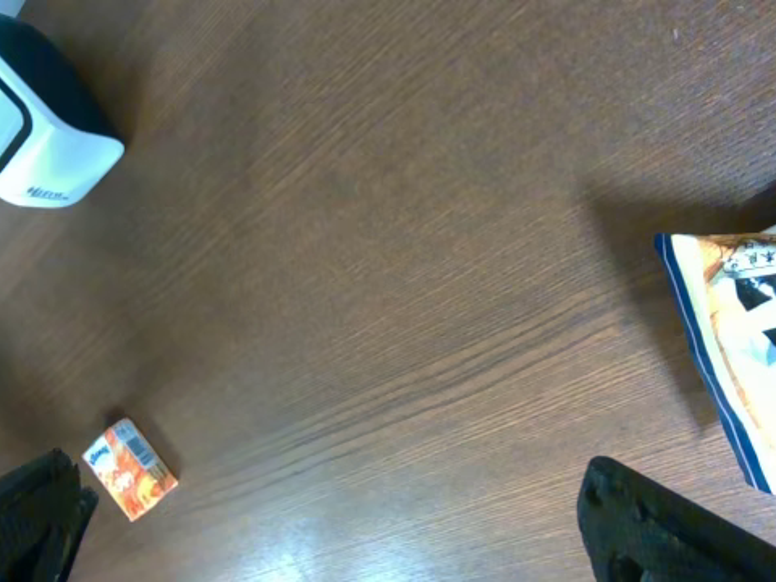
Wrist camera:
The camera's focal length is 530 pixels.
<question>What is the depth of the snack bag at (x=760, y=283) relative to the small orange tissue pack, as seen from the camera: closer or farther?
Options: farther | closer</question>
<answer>closer</answer>
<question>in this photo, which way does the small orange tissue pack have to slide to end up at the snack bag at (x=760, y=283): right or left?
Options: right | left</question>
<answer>right</answer>
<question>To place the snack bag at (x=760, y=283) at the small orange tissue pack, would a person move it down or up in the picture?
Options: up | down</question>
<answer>down</answer>
